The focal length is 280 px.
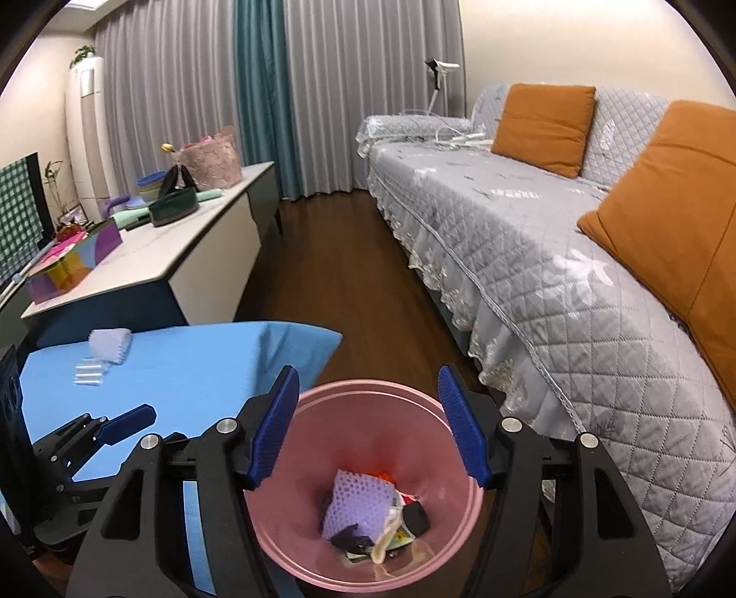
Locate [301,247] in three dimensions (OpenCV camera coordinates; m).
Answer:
(-0.325, -0.267, 1.330)

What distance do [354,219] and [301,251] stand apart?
1.501 feet

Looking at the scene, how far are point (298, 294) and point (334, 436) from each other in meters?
0.706

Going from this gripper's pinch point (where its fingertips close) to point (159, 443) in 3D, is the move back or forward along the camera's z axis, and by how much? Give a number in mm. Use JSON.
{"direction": "back", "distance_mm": 67}

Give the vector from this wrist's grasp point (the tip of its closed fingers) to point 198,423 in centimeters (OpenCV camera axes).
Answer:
(-18.7, 9.7, 12.1)

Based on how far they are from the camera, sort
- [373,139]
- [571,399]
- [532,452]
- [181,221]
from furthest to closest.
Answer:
1. [373,139]
2. [181,221]
3. [571,399]
4. [532,452]

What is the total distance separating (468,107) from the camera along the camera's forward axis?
169.2cm

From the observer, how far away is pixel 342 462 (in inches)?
15.39

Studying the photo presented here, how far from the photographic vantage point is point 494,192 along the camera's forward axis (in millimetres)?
505

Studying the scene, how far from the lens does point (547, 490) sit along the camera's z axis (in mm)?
281

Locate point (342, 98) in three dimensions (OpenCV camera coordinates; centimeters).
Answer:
(-18.3, -146.2, 163.8)

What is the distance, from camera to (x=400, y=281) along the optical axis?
1.024 metres

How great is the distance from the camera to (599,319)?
225 millimetres

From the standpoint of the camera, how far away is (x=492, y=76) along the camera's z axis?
1251mm

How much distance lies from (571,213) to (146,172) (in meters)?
2.635

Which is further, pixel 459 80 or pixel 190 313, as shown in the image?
pixel 459 80

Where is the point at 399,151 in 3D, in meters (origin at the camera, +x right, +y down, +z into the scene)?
(0.139, -0.655, 1.101)

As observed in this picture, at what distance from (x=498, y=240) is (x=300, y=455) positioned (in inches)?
17.03

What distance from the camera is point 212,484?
5.2cm

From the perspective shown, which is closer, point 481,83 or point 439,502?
point 439,502

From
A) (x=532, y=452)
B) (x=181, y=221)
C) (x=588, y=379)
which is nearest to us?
(x=532, y=452)

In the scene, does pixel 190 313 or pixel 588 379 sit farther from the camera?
pixel 190 313

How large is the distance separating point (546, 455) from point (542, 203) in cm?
54.3

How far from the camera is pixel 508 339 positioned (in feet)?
1.330

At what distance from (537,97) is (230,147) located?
3.875 ft

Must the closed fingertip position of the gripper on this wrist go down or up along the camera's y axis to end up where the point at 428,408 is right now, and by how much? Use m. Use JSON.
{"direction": "down", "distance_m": 0.087}

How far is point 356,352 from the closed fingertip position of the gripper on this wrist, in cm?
63.8
